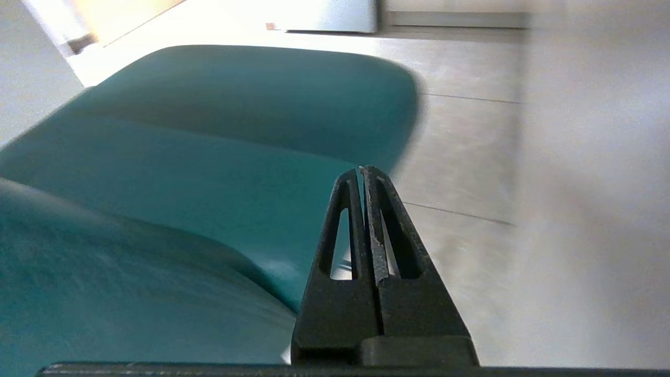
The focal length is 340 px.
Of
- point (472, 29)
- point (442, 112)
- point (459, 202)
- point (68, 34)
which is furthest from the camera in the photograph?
point (68, 34)

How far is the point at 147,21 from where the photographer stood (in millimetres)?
2479

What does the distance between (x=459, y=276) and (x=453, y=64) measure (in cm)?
106.4

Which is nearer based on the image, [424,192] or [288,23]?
[424,192]

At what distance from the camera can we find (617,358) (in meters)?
0.23

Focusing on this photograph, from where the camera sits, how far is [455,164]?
1092 millimetres

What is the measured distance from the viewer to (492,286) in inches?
31.47

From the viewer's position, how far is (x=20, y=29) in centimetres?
100.8

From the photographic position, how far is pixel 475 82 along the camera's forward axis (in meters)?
1.40

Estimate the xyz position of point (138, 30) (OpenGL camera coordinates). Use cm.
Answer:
(-141.5, 114.6, -239.2)

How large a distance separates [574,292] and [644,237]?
0.13m

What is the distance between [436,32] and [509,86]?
602mm

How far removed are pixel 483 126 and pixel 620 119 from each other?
958mm

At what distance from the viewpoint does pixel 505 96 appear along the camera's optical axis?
1.30 m

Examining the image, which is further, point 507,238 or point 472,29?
point 472,29

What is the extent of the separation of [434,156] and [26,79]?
1.31 metres

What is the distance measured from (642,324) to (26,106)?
1486mm

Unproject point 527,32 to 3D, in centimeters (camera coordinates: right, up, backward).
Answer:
(87.0, 72.2, -153.3)

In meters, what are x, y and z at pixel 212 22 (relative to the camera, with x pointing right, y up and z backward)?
(-0.854, 1.155, -2.306)

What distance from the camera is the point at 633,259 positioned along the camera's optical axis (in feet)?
0.76

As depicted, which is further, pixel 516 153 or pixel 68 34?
pixel 68 34

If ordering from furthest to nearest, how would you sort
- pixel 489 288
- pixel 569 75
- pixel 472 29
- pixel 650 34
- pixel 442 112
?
pixel 472 29 → pixel 442 112 → pixel 489 288 → pixel 569 75 → pixel 650 34

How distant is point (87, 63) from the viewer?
6.776 ft
